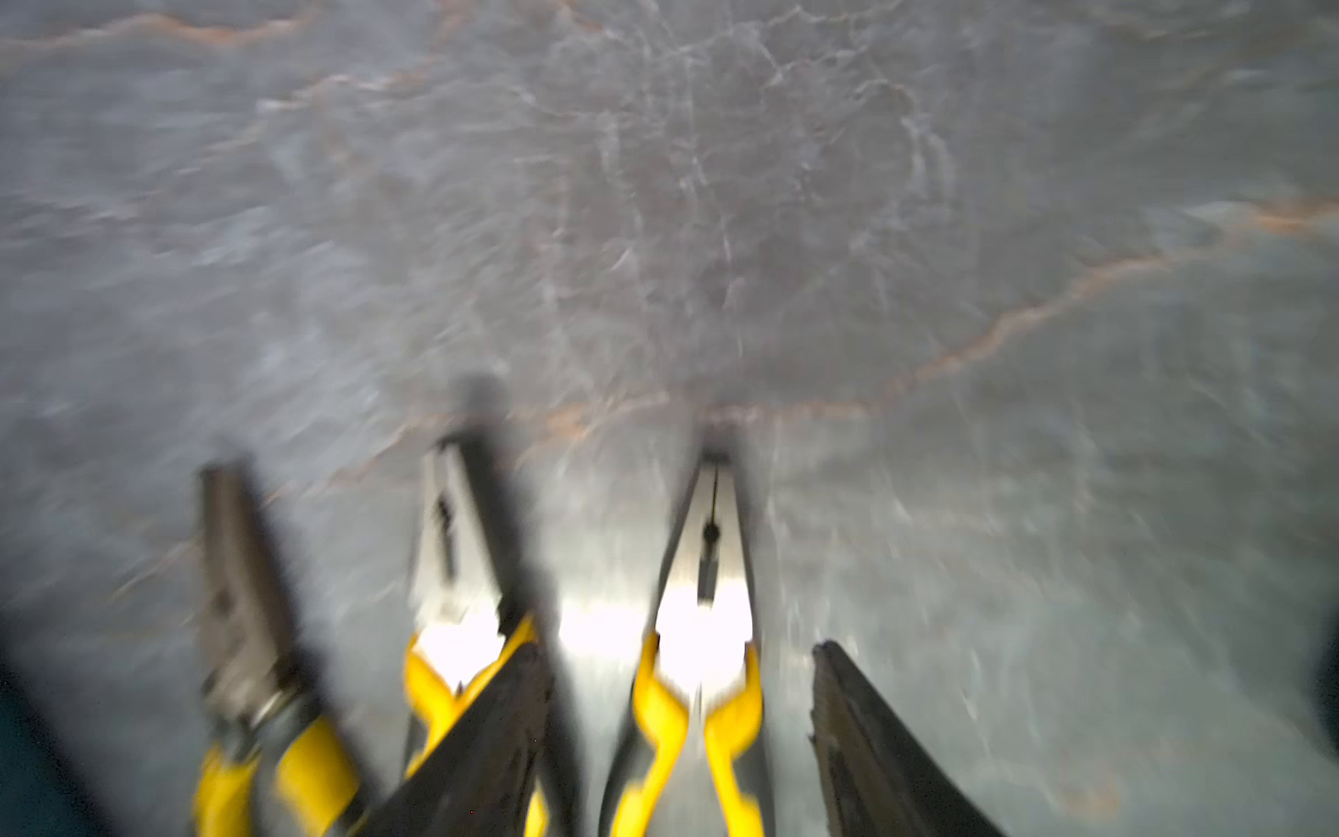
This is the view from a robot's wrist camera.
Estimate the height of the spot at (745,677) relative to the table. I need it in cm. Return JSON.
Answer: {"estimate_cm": 1.6}
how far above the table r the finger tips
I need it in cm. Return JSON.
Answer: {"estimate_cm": 3.6}
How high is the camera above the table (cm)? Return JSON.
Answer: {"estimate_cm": 11.6}
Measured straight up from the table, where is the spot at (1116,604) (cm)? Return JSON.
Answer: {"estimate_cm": 0.0}
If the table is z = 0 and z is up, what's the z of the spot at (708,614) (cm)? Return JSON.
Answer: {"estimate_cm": 1.6}
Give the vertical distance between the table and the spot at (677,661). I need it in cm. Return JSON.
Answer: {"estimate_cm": 1.6}
